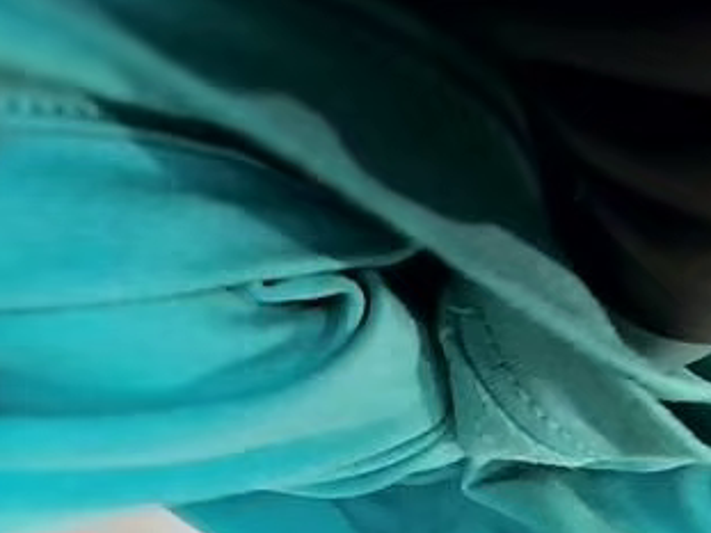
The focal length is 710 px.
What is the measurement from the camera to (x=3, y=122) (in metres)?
0.079

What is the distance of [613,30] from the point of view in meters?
0.072

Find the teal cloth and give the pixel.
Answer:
(348, 369)

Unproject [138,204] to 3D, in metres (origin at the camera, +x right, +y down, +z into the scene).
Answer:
(-0.024, -0.007, 0.085)

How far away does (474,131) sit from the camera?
0.327 ft

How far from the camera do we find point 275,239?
0.295ft

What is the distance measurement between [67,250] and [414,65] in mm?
50

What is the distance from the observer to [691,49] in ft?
0.224

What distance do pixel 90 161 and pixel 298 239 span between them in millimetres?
24

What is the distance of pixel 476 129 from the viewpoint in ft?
0.328

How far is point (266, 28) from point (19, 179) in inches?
1.32

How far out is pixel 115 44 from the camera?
8.2 cm

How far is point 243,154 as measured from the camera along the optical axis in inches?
3.65

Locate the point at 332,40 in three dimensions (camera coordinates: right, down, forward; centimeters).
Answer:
(-0.3, -2.8, 9.7)

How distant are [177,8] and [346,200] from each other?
0.093ft
